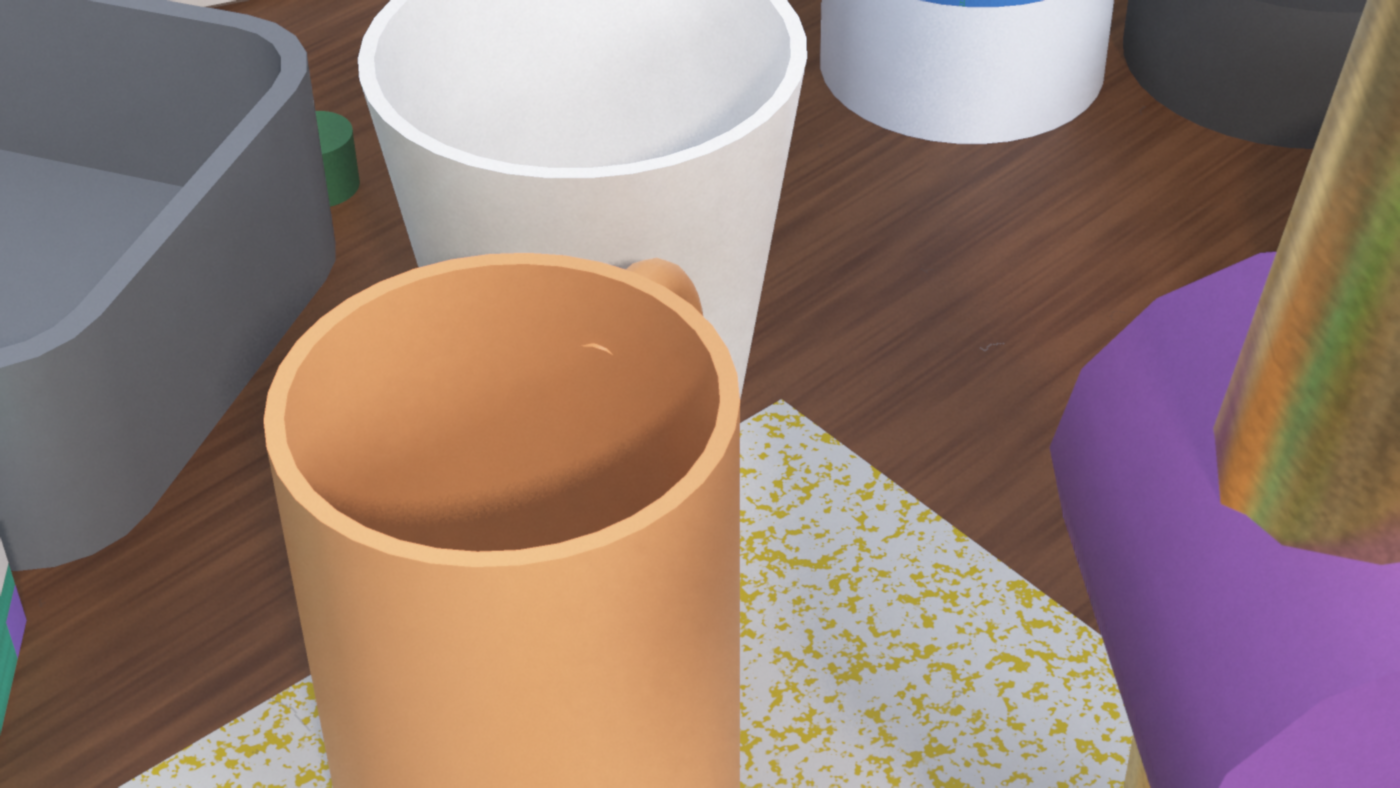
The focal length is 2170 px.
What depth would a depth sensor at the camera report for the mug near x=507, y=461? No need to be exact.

Roughly 38 centimetres from the viewpoint.

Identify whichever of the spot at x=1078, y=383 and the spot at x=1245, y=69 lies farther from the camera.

The spot at x=1245, y=69 is further.

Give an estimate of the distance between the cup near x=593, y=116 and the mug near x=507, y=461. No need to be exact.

Looks like 12 centimetres.

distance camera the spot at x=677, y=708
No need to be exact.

I'd estimate 34 centimetres.

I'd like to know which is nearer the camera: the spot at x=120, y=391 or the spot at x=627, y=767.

Closer: the spot at x=627, y=767

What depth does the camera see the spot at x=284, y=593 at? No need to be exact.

Roughly 44 centimetres.

